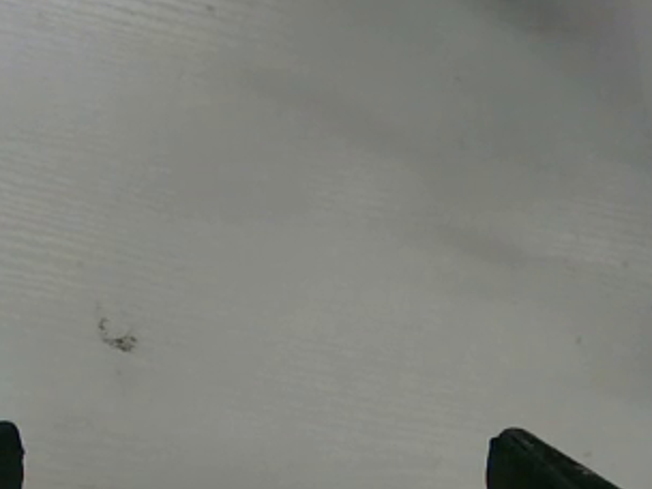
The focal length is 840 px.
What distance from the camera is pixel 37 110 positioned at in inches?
12.08

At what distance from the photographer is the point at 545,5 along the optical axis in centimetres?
35.6

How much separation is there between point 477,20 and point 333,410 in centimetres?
16.7

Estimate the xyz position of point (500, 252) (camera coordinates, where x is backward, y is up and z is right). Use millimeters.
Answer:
(-358, -4, 73)

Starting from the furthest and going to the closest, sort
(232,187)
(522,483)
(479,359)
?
(479,359) > (232,187) > (522,483)

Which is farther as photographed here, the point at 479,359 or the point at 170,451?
the point at 479,359

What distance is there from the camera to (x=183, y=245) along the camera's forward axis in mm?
324

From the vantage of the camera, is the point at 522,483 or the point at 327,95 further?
the point at 327,95

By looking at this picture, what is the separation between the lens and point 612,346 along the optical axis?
0.376m

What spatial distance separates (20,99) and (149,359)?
10.7 cm

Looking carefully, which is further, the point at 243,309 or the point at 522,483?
the point at 243,309

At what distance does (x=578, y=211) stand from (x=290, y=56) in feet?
0.454

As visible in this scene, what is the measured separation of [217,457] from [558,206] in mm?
177

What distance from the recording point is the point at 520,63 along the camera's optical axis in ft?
1.163

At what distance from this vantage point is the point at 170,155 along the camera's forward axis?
12.61 inches

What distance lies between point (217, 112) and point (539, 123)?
13.3cm

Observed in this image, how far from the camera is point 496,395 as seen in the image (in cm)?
36.3

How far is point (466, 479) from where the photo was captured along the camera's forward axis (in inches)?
14.26

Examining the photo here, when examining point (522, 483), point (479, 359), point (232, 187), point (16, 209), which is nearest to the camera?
point (522, 483)

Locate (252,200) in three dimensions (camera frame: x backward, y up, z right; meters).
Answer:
(-0.329, 0.016, -0.029)

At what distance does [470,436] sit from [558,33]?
0.561 ft

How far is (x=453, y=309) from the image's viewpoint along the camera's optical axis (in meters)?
0.355

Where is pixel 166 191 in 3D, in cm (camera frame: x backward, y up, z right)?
(-32.1, 1.9, -6.1)
